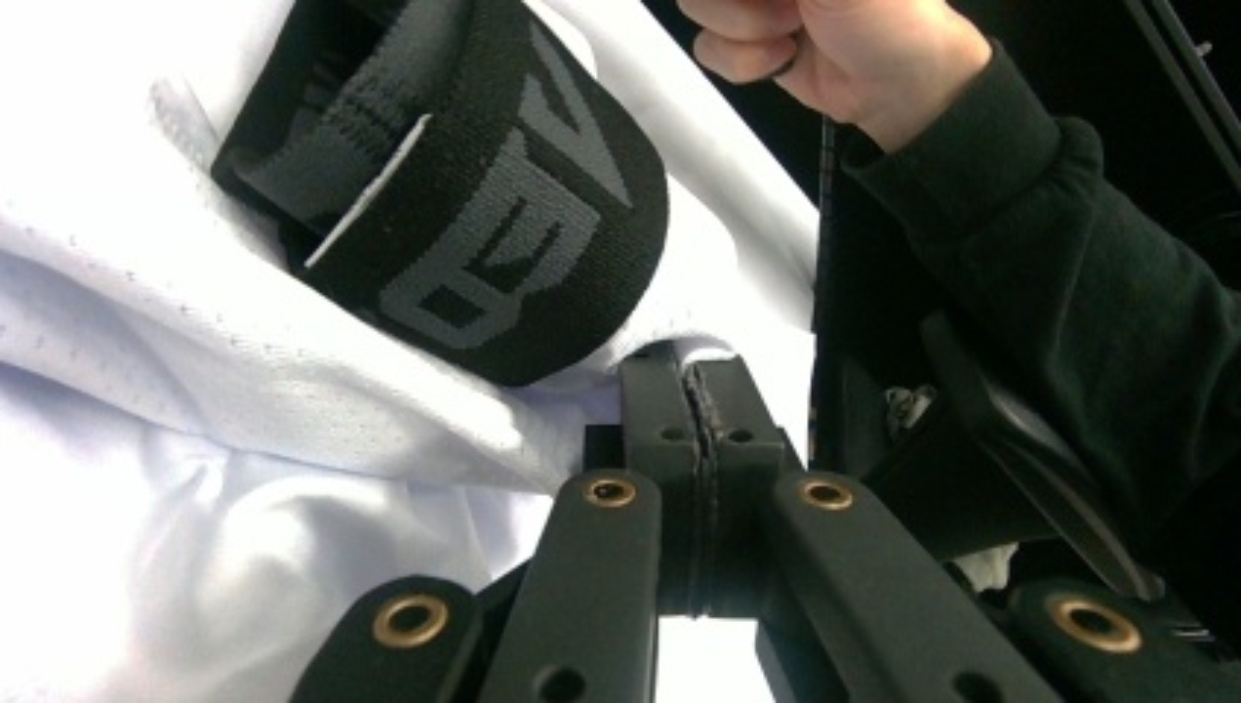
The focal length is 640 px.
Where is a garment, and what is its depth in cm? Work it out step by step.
Location: (1093, 297)
Edge pixels: (1035, 395), (1204, 264)
Size in pixels = √((1204 - 1035)² + (395 - 264)²) = 214 px
Actual size ≈ 9.4 cm
Depth = focal length · actual size / size in pixels = 640 · 9.4 / 214 = 28.1 cm
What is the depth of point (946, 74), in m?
0.251
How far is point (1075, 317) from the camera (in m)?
0.290
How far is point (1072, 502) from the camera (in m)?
0.303
